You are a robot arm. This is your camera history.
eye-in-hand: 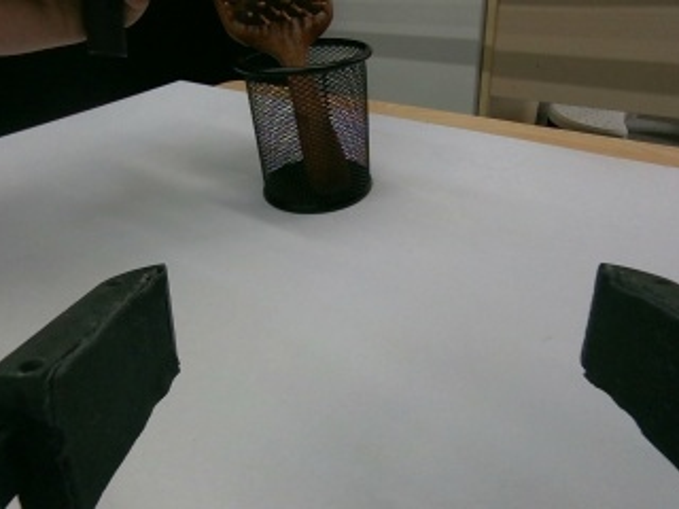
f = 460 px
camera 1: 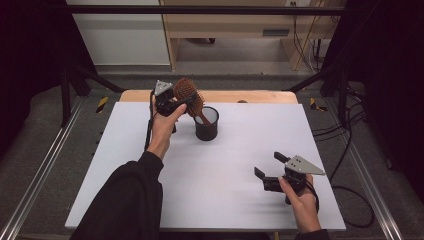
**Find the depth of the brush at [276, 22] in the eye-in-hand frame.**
That's 30.3 cm.

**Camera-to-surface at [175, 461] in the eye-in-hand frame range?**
Estimated at 17.7 cm.

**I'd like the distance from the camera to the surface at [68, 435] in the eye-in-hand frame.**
It's about 6.1 cm away.

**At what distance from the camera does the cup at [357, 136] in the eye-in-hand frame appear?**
Depth: 30.8 cm.

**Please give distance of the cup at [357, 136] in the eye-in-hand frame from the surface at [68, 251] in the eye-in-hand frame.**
Roughly 20.8 cm in a straight line.

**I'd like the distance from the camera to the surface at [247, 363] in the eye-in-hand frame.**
About 21.5 cm.

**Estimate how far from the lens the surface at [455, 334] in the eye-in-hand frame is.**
I'd estimate 22.1 cm.

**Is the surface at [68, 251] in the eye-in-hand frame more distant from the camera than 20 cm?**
Yes

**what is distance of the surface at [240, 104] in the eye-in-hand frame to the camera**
55.5 cm.

